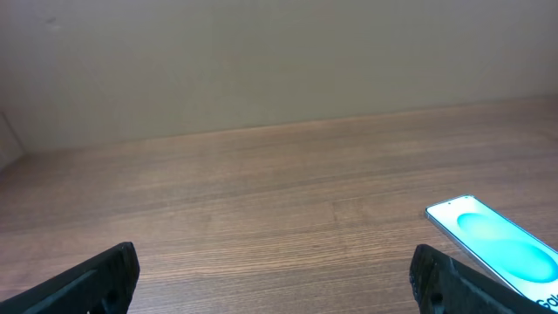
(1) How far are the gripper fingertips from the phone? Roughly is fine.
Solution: approx 30 centimetres
